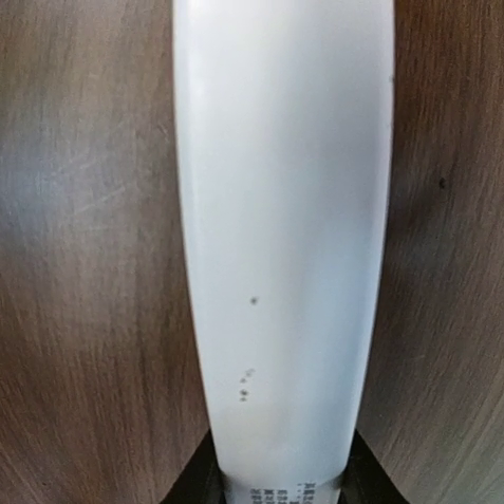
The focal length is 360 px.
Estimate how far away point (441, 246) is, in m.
0.080
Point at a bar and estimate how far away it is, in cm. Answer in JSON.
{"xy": [281, 243], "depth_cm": 5.2}
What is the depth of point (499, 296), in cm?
8.7
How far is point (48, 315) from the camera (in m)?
0.078
